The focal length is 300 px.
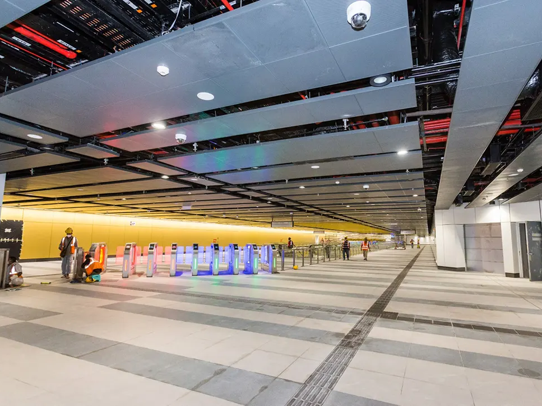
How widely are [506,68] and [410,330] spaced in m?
4.17

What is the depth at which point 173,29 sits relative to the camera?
3.37 m

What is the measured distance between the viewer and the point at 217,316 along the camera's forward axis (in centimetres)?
603

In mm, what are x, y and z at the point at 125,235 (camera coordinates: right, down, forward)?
(-13122, 2927, 27312)

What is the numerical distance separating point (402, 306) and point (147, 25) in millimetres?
7262

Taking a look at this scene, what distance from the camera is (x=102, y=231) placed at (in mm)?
25626

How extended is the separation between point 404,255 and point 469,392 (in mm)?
28029

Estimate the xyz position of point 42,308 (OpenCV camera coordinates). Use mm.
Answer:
(-4939, 2291, 6604)

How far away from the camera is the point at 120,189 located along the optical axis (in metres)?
13.6

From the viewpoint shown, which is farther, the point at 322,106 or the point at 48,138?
the point at 48,138

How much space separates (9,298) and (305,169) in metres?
8.61

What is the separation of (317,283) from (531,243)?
9340 millimetres

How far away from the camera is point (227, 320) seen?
5733mm

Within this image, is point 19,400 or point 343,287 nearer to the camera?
point 19,400

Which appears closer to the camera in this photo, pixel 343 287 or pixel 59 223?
pixel 343 287

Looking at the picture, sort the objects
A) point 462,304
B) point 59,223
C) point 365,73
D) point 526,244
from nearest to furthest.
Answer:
point 365,73, point 462,304, point 526,244, point 59,223

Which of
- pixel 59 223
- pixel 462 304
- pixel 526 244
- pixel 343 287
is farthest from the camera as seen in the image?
pixel 59 223

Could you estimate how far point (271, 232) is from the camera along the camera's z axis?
48118 millimetres

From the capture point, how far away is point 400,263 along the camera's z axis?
1953 centimetres

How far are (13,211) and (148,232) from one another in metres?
10.4

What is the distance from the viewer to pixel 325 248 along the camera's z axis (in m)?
22.4

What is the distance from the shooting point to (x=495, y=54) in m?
3.12

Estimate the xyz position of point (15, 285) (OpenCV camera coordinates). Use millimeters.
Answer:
(-7949, 2582, 9535)
